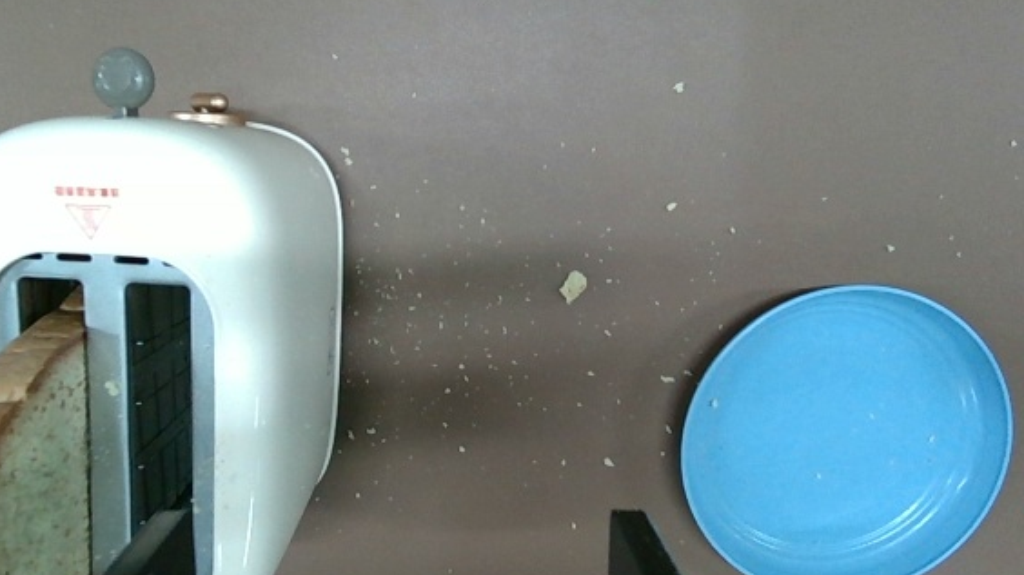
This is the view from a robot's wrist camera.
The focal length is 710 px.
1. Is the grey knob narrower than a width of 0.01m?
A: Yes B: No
B
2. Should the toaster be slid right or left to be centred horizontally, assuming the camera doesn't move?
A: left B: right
B
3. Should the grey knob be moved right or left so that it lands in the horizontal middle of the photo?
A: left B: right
B
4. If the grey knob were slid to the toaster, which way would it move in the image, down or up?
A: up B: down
B
